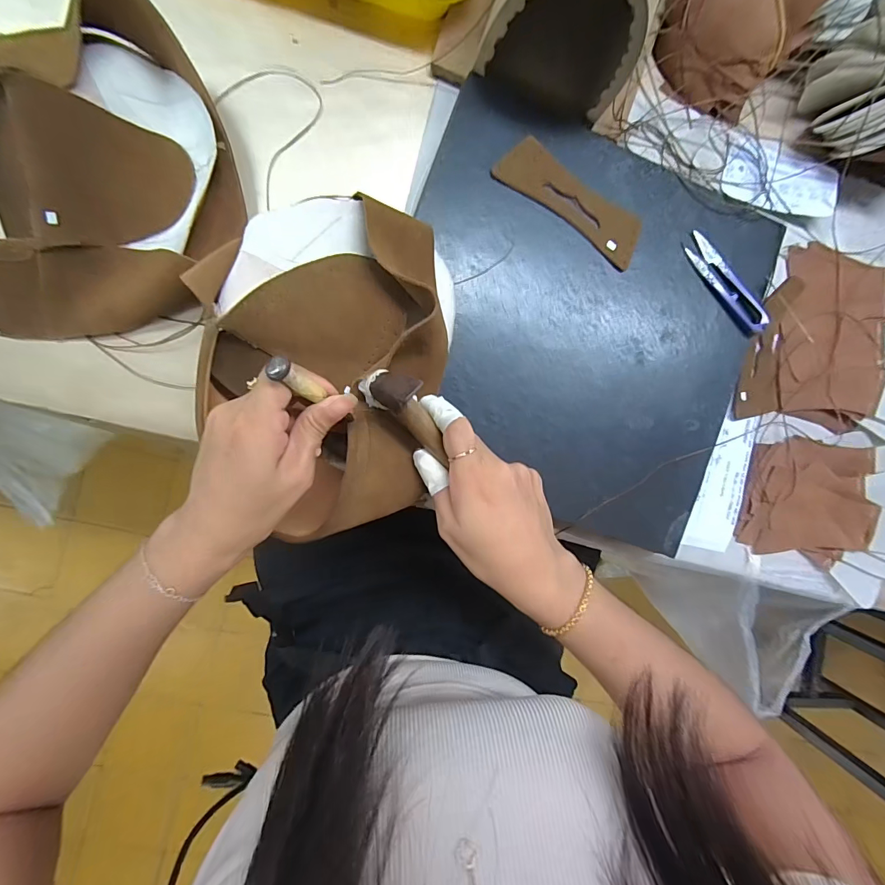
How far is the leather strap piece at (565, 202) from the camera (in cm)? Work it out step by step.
Opposite edges: (505, 154), (635, 249)
Actual size ≈ 13.0 cm
Size in the image = √((635 - 505)² + (249 - 154)²) = 161 px
Focal length ≈ 410 px
Distance = focal length × actual size / size in the image = 410 × 13.0 / 161 = 33.1 cm
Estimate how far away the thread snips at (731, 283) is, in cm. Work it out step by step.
Opposite edges: (690, 236), (765, 328)
Actual size ≈ 10.0 cm
Size in the image = √((765 - 690)² + (328 - 236)²) = 119 px
Distance = focal length × actual size / size in the image = 410 × 10.0 / 119 = 34.5 cm
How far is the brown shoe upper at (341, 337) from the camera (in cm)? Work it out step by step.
Opposite edges: (315, 199), (312, 540)
Actual size ≈ 23.9 cm
Size in the image = √((315 - 312)² + (540 - 199)²) = 341 px
Distance = focal length × actual size / size in the image = 410 × 23.9 / 341 = 28.7 cm
